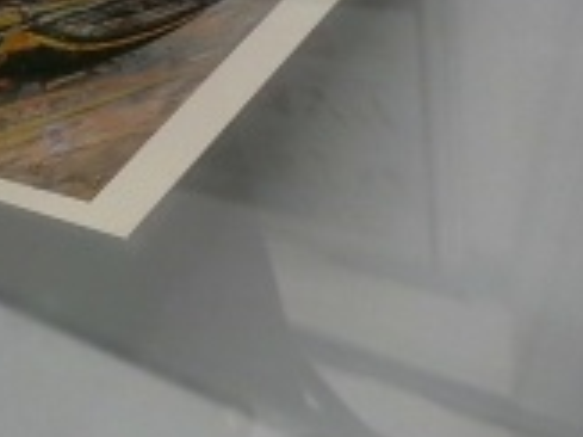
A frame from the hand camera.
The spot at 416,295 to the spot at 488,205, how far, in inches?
0.9 inches
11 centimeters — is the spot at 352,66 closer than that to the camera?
no
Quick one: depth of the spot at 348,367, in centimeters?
15.2 centimeters
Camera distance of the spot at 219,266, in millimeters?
178 millimeters
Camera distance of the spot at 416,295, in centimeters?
15.3 centimeters
